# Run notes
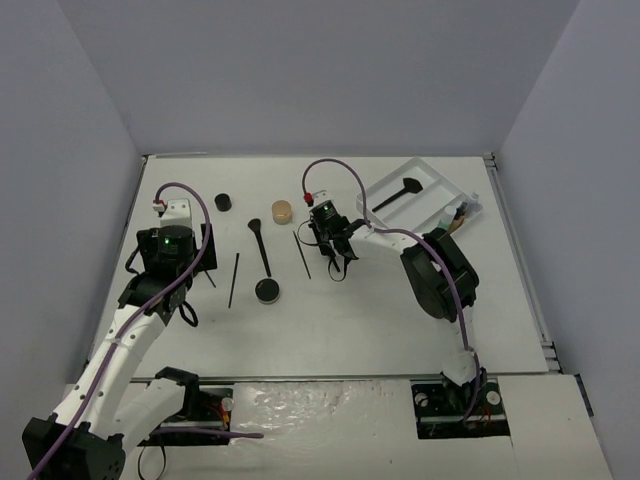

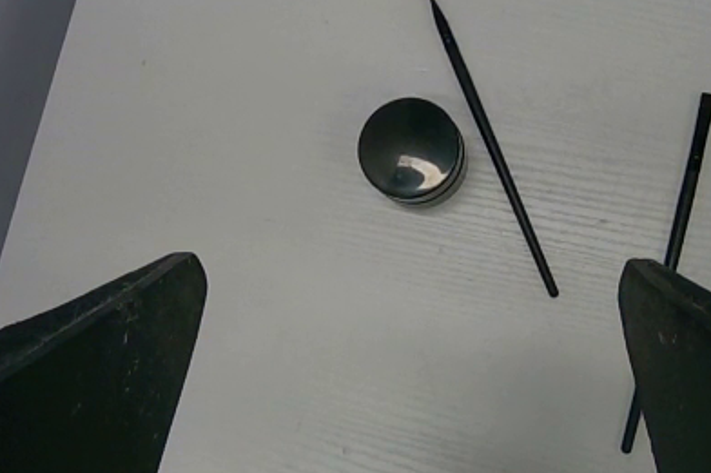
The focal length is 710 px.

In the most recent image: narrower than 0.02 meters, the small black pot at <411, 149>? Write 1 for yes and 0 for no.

0

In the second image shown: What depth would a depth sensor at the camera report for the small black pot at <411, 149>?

0.306 meters, roughly.

